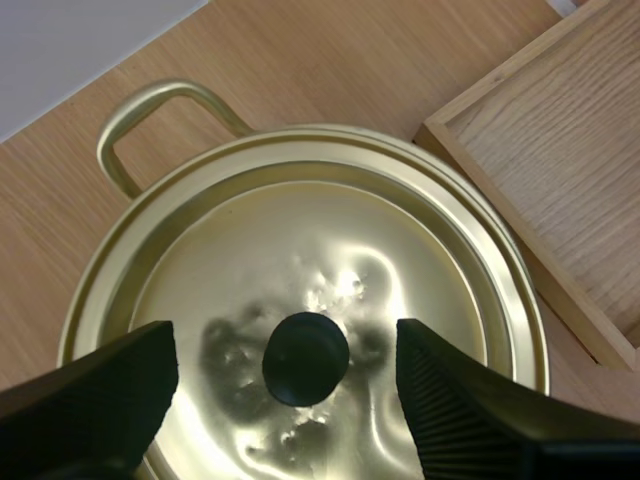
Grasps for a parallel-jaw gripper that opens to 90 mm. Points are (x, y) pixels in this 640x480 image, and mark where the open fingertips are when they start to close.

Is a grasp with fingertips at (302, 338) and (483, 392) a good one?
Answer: No

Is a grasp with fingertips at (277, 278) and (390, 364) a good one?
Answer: No

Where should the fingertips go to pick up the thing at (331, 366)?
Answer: [[253, 309], [366, 398]]

